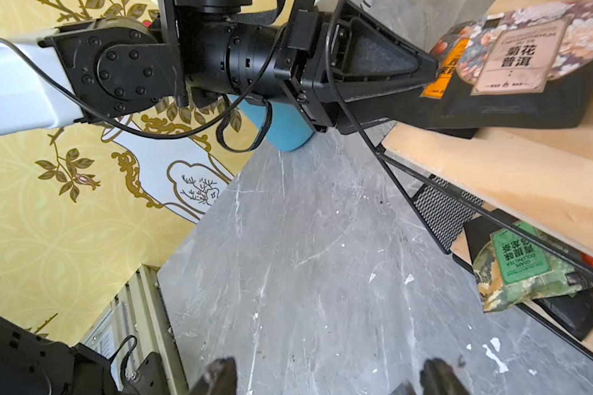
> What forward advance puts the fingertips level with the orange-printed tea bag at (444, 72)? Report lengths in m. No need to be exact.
Around 0.16 m.
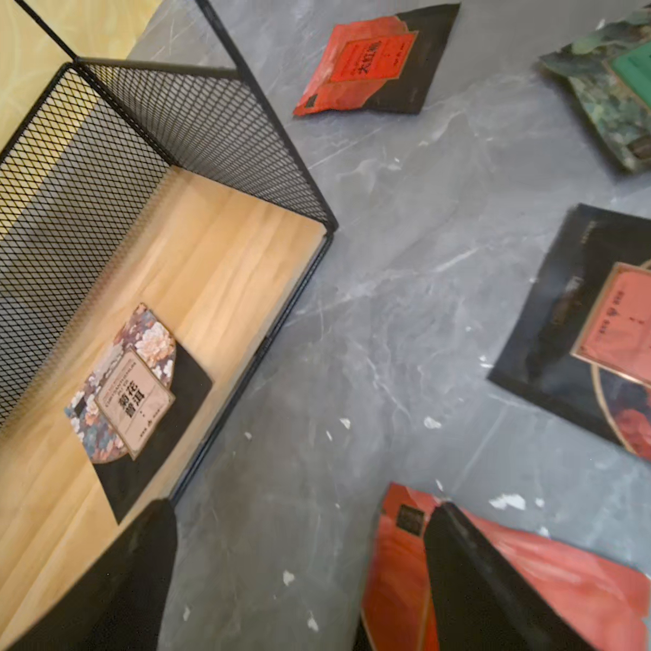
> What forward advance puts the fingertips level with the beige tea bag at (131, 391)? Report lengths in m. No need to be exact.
Around 0.10 m.
